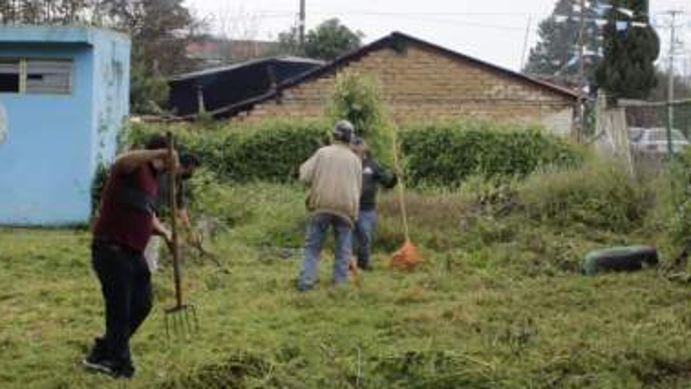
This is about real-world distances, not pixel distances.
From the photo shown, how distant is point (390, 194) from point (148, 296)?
10.1 meters

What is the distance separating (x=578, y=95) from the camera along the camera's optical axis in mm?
29342

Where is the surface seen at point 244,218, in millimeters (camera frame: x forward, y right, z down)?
(18484, -1487, 348)

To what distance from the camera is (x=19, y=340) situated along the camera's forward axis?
9627mm

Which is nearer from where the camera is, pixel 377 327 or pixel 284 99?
pixel 377 327

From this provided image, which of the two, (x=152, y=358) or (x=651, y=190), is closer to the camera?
(x=152, y=358)

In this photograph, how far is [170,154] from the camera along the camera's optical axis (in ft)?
27.9

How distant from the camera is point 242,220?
1842 cm

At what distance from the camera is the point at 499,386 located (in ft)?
25.2

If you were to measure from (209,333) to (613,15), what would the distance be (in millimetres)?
29997

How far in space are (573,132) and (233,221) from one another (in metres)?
11.1

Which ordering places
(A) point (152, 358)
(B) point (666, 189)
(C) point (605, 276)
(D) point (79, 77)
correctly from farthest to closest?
(D) point (79, 77) > (B) point (666, 189) > (C) point (605, 276) > (A) point (152, 358)

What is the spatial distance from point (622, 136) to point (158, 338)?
1050cm

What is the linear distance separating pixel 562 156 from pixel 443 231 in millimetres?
6670

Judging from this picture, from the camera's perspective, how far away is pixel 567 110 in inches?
1141

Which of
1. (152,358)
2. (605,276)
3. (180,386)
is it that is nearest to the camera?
(180,386)

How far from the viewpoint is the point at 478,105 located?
2925 cm

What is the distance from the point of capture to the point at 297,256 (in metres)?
15.4

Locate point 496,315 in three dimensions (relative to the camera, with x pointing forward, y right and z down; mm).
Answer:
(10632, 1285, 1027)

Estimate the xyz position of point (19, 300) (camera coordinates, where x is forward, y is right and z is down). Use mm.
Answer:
(11765, -3025, 983)

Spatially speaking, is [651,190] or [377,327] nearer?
[377,327]

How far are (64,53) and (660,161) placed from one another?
8867 mm

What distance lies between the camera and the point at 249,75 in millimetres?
34705
